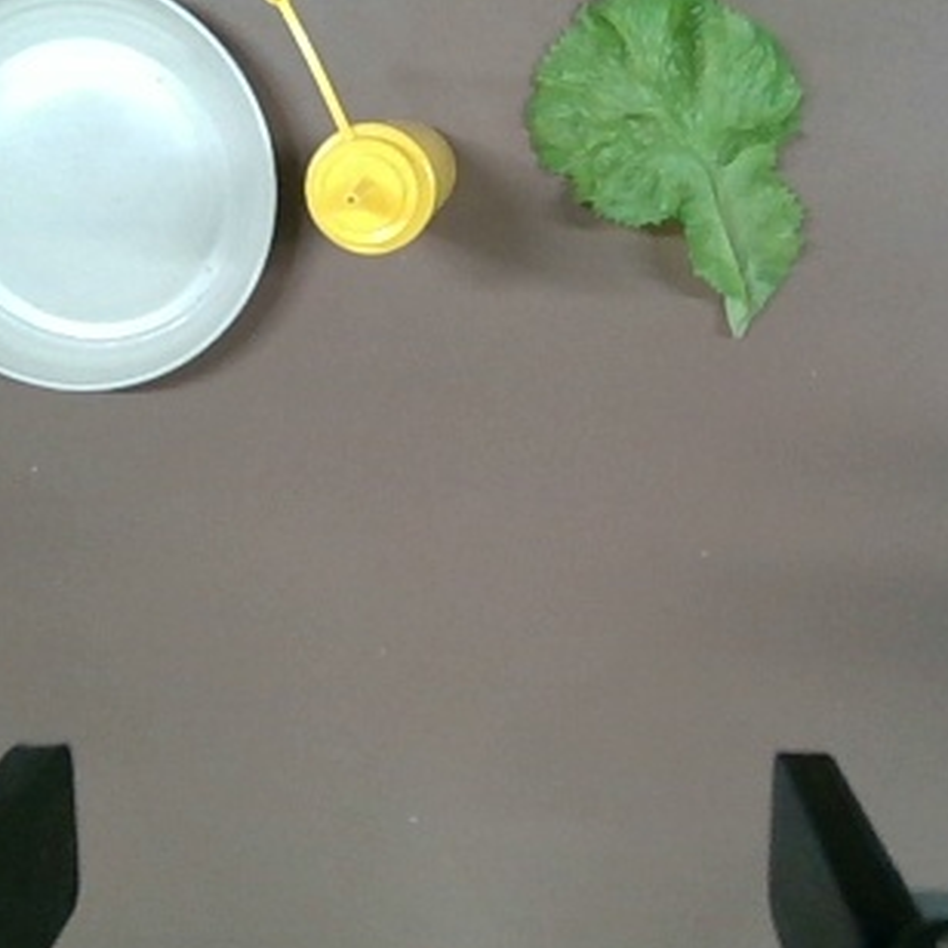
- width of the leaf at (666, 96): 14cm
